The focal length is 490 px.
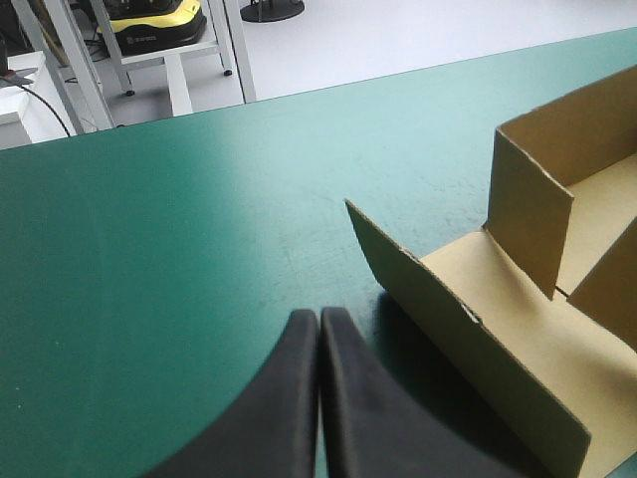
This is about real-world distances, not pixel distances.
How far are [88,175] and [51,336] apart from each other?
0.231m

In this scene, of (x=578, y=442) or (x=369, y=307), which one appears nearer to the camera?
(x=578, y=442)

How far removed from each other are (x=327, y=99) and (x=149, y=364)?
0.421 meters

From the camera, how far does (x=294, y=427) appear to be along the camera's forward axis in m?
0.070

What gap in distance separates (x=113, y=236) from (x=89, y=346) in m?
0.125

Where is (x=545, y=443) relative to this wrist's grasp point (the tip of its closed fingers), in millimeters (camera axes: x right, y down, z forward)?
(116, 85, 133)

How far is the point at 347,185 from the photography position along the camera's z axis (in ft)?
1.593

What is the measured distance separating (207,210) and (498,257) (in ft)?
0.864

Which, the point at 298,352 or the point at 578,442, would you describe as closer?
the point at 298,352

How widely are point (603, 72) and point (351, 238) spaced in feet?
1.450

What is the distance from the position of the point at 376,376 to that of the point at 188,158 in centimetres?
50.1

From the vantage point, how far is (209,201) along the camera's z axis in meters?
0.485

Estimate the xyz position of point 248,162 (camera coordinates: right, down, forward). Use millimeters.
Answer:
(-72, -56, 537)

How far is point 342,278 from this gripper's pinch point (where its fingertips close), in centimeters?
26.5

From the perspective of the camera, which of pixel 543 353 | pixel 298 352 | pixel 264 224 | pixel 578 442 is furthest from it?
pixel 264 224

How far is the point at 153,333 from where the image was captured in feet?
1.168

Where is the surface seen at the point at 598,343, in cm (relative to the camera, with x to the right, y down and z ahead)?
(18.3, 8.3, 32.0)

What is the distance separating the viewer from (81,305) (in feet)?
1.259

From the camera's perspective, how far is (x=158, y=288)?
0.393 meters

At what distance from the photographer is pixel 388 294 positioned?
36.8cm

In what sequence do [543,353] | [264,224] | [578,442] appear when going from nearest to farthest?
1. [578,442]
2. [543,353]
3. [264,224]

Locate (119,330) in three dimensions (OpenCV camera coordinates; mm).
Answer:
(-141, 84, 361)

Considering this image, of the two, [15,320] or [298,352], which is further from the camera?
[15,320]

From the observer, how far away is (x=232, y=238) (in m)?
0.435

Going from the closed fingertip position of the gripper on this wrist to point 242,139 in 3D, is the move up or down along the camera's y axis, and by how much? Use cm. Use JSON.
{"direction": "up", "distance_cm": 11.9}

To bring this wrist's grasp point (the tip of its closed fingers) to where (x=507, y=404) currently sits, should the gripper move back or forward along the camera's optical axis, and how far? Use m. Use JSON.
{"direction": "forward", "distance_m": 0.153}

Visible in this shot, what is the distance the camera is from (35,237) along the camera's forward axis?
45.8 cm
